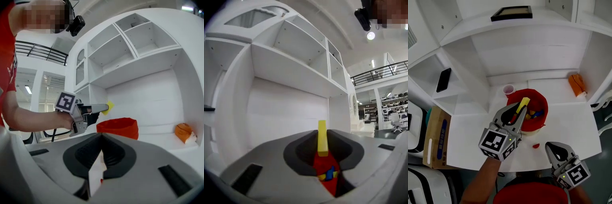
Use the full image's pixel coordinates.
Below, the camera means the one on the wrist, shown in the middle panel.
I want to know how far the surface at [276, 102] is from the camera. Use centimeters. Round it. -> 35 centimeters
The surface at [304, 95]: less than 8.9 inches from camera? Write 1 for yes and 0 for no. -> 0
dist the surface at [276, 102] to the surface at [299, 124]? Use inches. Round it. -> 8 inches
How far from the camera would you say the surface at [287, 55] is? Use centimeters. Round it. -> 18 centimeters
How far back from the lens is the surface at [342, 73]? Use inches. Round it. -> 20 inches
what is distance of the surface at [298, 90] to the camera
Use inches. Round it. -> 17 inches
